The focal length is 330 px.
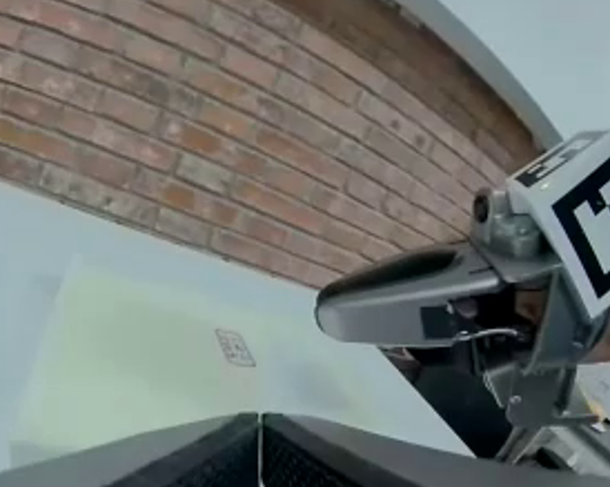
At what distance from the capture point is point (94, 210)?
22.94 inches

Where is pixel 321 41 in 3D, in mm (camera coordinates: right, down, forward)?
(44, -425, 650)

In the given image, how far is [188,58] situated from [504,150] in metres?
0.894

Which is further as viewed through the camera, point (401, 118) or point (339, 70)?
point (401, 118)

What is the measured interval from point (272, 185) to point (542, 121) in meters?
0.741

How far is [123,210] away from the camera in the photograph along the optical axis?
0.606 metres

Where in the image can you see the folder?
(159, 352)

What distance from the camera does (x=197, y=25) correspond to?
1.813 ft

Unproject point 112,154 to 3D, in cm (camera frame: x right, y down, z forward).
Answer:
(-36.4, -17.4, 56.6)

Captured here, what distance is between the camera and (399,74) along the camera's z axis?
73.6 cm

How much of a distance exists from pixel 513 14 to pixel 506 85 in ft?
0.557

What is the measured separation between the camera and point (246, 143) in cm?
66.0

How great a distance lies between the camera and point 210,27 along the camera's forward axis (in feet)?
1.846

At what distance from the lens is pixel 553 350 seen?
148mm

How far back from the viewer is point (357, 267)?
860mm

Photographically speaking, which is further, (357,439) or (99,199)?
(99,199)

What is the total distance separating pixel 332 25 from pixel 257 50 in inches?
6.97

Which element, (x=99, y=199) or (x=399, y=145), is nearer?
(x=99, y=199)
